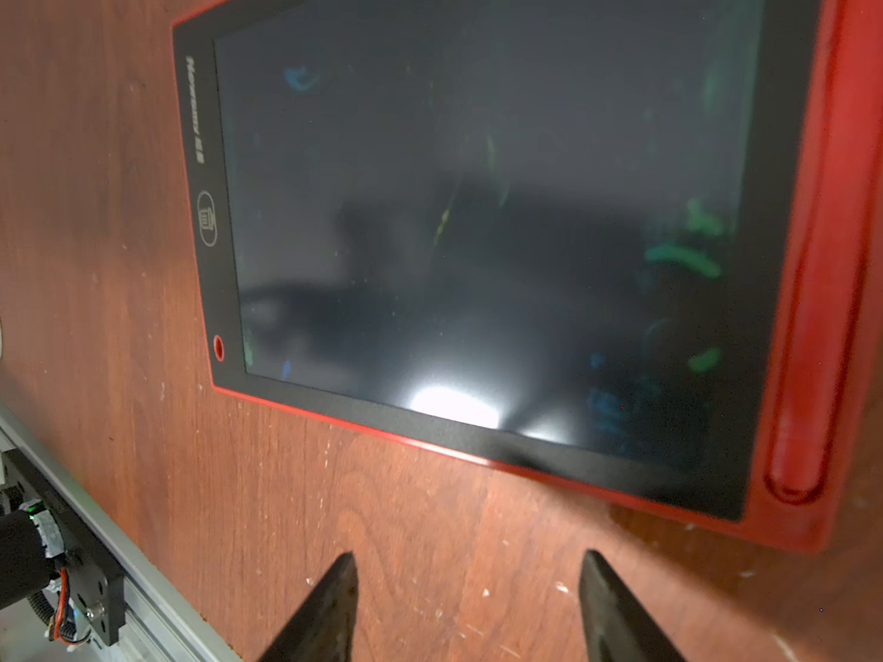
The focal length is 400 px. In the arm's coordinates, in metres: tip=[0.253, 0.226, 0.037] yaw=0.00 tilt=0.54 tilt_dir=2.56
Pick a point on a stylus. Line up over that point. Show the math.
Stylus: pixel (828, 277)
Going straight down, the gripper lands at: (518, 521)
Offset right in the image ≈ 0.061 m
Offset up in the image ≈ 0.067 m
Image right, in the arm's axes = (cos(yaw), sin(yaw)) = (cos(0.00), sin(0.00)) = (1.000, 0.000)
Image up, in the arm's axes = (-sin(yaw), cos(yaw)) = (0.000, 1.000)
Move = offset right · image right + offset up · image up = 0.061 · (1.000, 0.000) + 0.067 · (0.000, 1.000) = (0.061, 0.067) m
New position = tip + move = (0.253, 0.226) + (0.061, 0.067) = (0.314, 0.293) m
Distance to move = √(0.061² + 0.067²) = 0.091 m
Lined up before the move (within 0.02 m)? 0.091 ≥ 0.02, so no
